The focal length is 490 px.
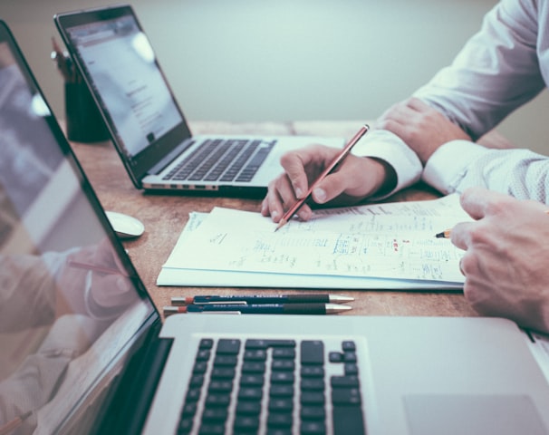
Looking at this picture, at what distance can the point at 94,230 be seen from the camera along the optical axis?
17.2 inches

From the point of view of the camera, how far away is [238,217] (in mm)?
717

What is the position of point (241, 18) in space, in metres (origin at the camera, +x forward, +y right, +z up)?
(1.85, -0.13, 0.75)

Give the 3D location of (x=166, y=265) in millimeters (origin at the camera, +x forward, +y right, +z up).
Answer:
(588, -130, -57)

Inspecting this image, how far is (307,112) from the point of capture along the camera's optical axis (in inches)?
79.1

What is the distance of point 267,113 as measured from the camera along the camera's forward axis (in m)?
2.02

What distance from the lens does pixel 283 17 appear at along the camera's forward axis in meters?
1.84

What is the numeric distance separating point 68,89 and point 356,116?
1.22 meters

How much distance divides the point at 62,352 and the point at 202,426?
4.7 inches

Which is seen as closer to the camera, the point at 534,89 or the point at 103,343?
the point at 103,343

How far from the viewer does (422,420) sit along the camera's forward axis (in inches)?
13.8

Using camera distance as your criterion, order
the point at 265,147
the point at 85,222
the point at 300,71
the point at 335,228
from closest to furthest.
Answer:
the point at 85,222
the point at 335,228
the point at 265,147
the point at 300,71

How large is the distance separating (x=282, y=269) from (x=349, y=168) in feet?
0.82

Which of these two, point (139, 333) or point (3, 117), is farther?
point (139, 333)

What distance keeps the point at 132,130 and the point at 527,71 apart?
2.73 feet

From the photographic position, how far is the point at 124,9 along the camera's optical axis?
1.04 metres

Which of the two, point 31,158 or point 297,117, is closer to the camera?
point 31,158

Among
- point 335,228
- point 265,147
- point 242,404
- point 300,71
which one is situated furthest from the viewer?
point 300,71

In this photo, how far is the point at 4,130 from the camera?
356mm

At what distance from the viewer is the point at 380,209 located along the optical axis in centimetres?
74

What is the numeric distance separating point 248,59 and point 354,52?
0.41 m

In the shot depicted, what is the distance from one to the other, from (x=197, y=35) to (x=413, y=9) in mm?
820

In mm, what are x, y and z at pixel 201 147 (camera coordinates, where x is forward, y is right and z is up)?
(1036, -155, 149)
